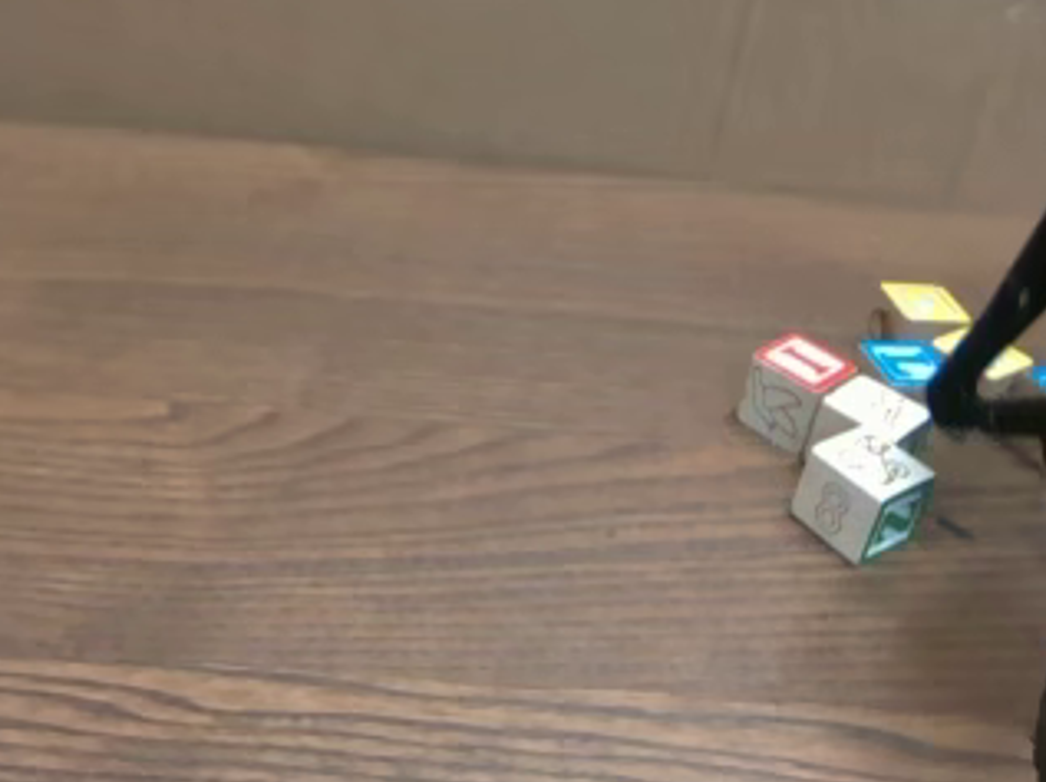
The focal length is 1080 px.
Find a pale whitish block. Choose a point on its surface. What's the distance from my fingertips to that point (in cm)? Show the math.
Where the fingertips would meet: at (453, 682), depth ≈ 9.5 cm
Pale whitish block: at (866, 486), depth ≈ 34.8 cm
Forward = object depth - fingertip depth = 34.8 - 9.5 = 25.3 cm
Right of the fingertips ≈ 13.2 cm
Down from the fingertips ≈ 2.6 cm
Distance = sqrt(forward^2 + right^2 + down^2) = sqrt(25.3^2 + 13.2^2 + 2.6^2) = 28.7 cm
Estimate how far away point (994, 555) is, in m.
0.37
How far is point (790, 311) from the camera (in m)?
0.50
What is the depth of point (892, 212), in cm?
61.6
